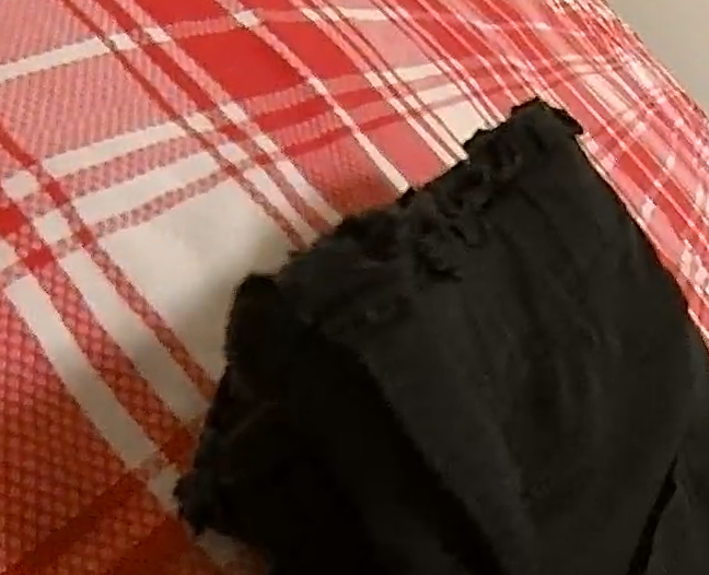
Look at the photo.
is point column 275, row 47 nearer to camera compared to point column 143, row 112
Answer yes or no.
No
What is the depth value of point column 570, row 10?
0.732 m
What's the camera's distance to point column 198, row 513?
0.111 m
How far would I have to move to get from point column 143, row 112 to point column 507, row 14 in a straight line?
0.404 m
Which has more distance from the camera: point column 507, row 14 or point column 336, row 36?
Point column 507, row 14
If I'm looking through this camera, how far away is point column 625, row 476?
0.140 m
